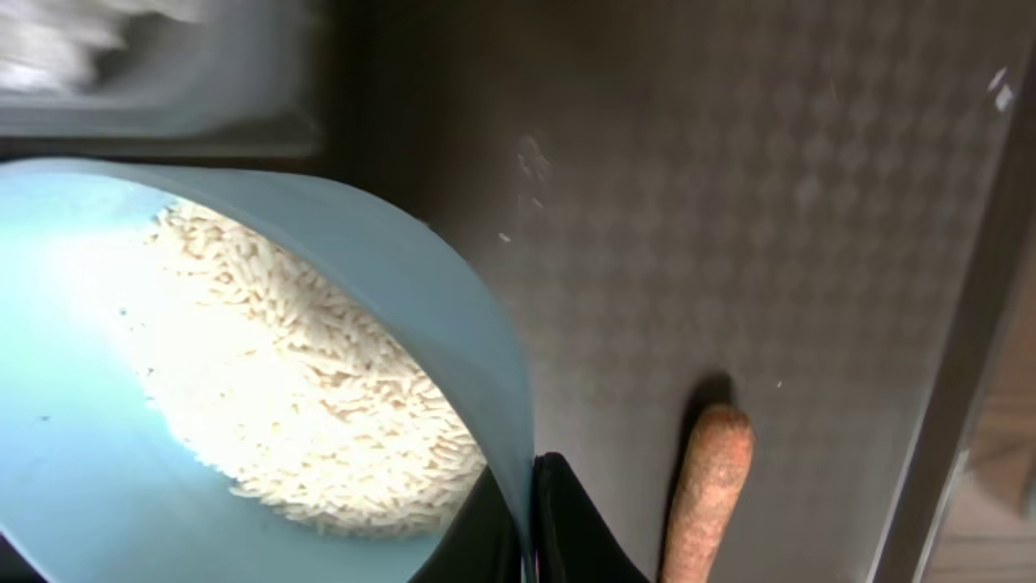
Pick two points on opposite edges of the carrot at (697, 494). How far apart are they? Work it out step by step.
Real span: about 2.5 cm
Opposite edges: (676, 489), (735, 504)
Span in the image = sqrt((735 - 676)^2 + (504 - 489)^2) = 61 px
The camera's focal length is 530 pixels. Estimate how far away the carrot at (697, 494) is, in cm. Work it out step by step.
Depth = focal length * real span / span in the image = 530 * 2.5 / 61 = 21.7 cm
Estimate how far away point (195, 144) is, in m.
0.182
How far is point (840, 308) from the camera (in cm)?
24.0
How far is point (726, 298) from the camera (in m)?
0.229
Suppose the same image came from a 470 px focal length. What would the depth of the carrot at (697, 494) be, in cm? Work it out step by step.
Depth = focal length * real span / span in the image = 470 * 2.5 / 61 = 19.3 cm
